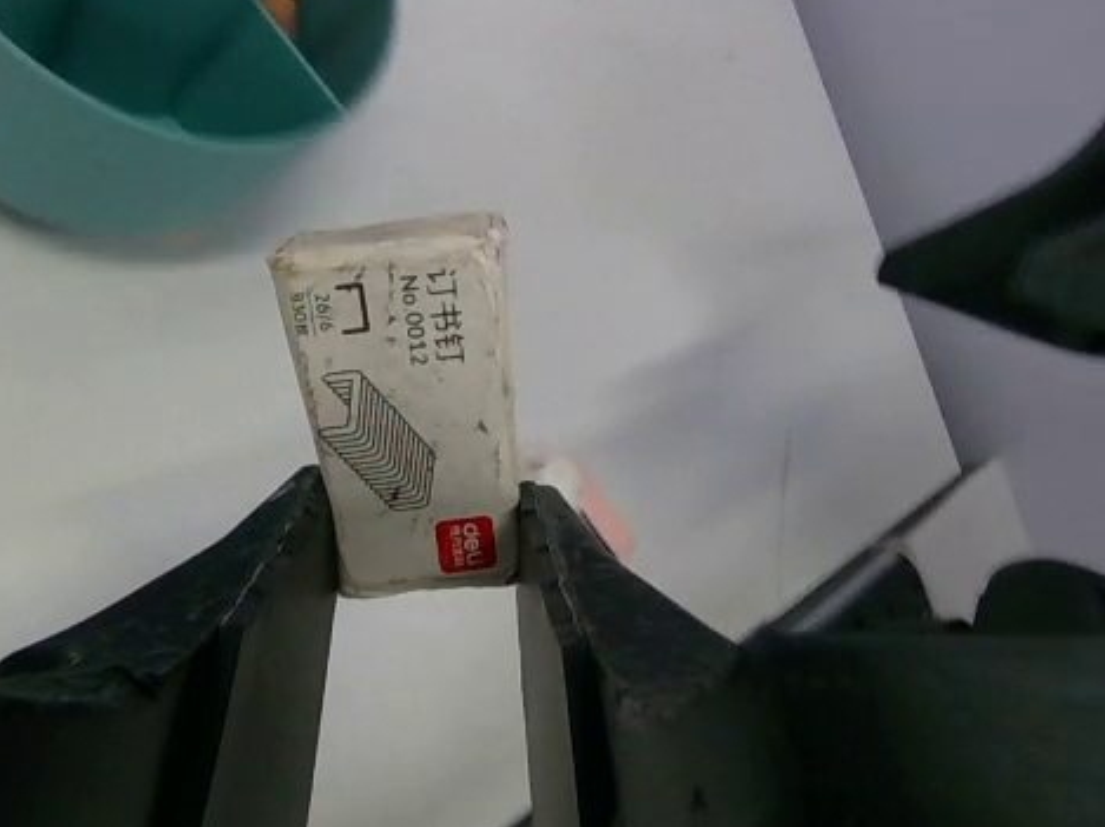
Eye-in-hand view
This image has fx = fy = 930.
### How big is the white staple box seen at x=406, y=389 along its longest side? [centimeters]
4.9 cm

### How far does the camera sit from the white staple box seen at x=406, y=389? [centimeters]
13.1 cm

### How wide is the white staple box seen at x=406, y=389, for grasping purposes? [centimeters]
3.0 cm

